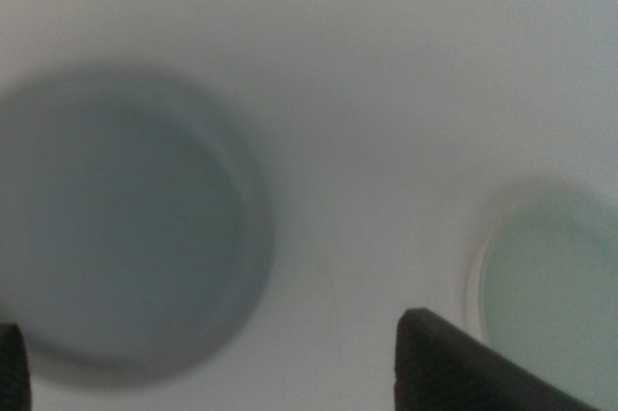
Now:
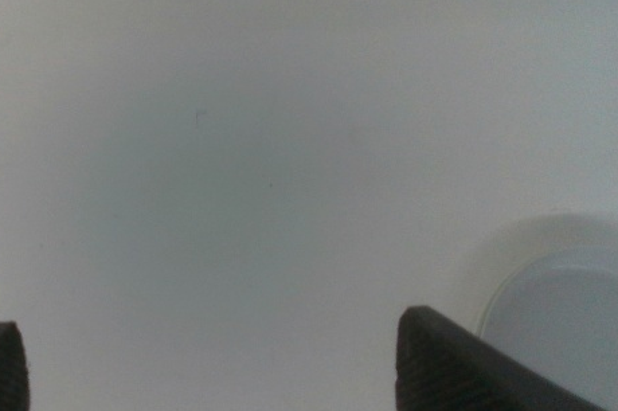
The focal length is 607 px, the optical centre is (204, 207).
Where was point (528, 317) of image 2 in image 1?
[536, 244]
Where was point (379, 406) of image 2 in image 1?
[390, 261]
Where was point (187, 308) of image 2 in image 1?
[246, 103]
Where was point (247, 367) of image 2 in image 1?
[285, 178]
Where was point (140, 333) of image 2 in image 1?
[196, 104]
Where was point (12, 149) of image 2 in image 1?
out of view
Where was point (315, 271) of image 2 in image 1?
[370, 127]
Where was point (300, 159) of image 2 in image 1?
[387, 27]
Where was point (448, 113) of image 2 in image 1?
[522, 52]
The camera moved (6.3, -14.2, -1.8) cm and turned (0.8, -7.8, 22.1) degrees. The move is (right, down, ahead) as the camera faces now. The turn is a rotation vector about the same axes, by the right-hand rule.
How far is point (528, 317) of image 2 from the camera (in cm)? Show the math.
Match in image 1: (536, 244)
Lens distortion: small
Without the rotation = (536, 244) rotated by (-0.8, 7.8, -22.1) degrees = (640, 100)
Disparity in y = 100 − 317 = -217 px
Pixels from centre = 100 − 207 = -107 px
Depth = (focal length × move down − pixels from centre × move ahead) ÷ disparity = (607 × (-14.2) − (-107) × (-1.8)) ÷ (-217) = (-8619.4 − 192.6) ÷ (-217) = -8812 ÷ (-217) = 40.6 cm
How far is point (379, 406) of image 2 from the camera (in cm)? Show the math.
Match in image 1: (390, 261)
Lens distortion: small
Without the rotation = (390, 261) rotated by (-0.8, 7.8, -22.1) degrees = (492, 178)
Disparity in y = 178 − 406 = -228 px
Pixels from centre = 178 − 207 = -29 px
Depth = (focal length × move down − pixels from centre × move ahead) ÷ disparity = (607 × (-14.2) − (-29) × (-1.8)) ÷ (-228) = (-8619.4 − 52.2) ÷ (-228) = -8671.6 ÷ (-228) = 38.0 cm
